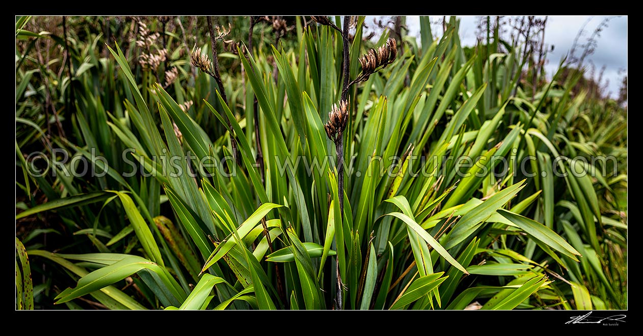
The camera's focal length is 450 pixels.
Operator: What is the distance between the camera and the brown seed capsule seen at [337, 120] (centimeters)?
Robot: 133.6 centimeters
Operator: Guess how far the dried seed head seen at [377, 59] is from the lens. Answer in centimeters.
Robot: 137.6 centimeters
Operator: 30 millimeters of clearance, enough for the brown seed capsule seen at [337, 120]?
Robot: no
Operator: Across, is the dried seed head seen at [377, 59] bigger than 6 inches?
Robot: no
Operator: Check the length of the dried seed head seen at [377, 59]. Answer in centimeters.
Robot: 16.8 centimeters
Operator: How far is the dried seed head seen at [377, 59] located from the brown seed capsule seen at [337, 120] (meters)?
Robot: 0.231 meters
